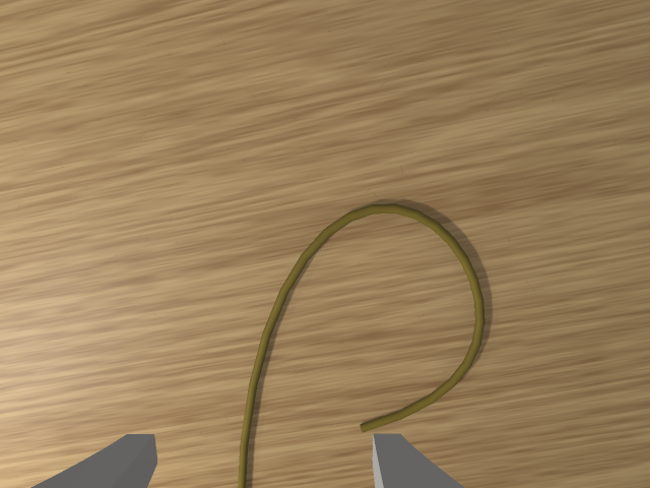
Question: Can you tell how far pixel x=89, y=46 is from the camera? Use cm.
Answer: 27.5

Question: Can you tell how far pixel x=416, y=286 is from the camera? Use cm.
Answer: 30.5

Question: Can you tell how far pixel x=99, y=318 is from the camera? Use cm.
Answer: 31.7

